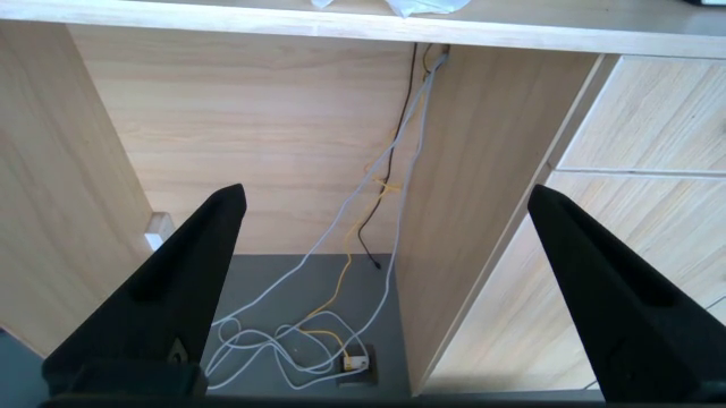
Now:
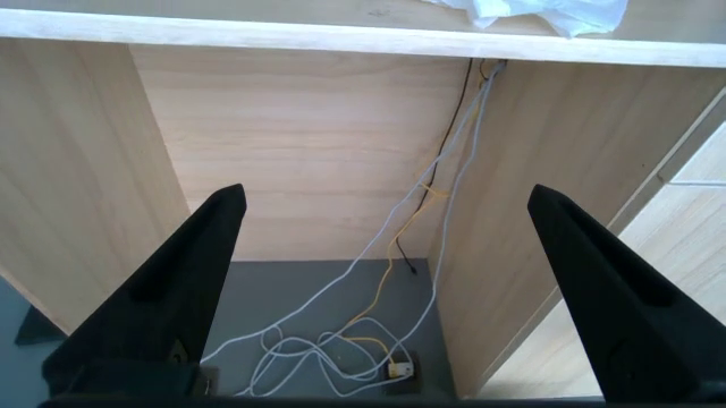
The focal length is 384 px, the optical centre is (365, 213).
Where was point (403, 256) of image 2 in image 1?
[366, 251]
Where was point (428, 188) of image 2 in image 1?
[382, 182]
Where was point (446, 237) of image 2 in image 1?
[404, 232]
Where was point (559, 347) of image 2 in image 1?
[494, 339]
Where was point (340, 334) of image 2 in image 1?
[298, 327]
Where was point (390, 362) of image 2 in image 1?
[345, 355]
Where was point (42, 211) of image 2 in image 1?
out of view
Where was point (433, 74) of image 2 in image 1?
[379, 67]
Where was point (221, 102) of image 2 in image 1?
[170, 93]
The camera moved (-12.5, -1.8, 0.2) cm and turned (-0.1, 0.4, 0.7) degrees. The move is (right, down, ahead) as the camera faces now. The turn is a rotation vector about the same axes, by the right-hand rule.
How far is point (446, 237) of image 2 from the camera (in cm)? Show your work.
Match in image 1: (404, 232)
Lens distortion: small
Corrected for the turn = (404, 232) rotated by (0.1, -0.4, -0.7) degrees = (402, 231)
Disparity in x = 402 - 446 = -44 px
Pixels from centre = 402 - 365 = 37 px
Depth = (focal length · move right - pixels from centre · move ahead) / disparity = (384 · (-12.5) - 37 · 0.2) / (-44) = (-4800 - 7.4) / (-44) = -4807.4 / (-44) = 109.3 cm
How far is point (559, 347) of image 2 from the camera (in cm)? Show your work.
Match in image 1: (494, 339)
Lens distortion: small
Corrected for the turn = (494, 339) rotated by (0.1, -0.4, -0.7) degrees = (492, 336)
Disparity in x = 492 - 559 = -67 px
Pixels from centre = 492 - 365 = 127 px
Depth = (focal length · move right - pixels from centre · move ahead) / disparity = (384 · (-12.5) - 127 · 0.2) / (-67) = (-4800 - 25.4) / (-67) = -4825.4 / (-67) = 72.0 cm
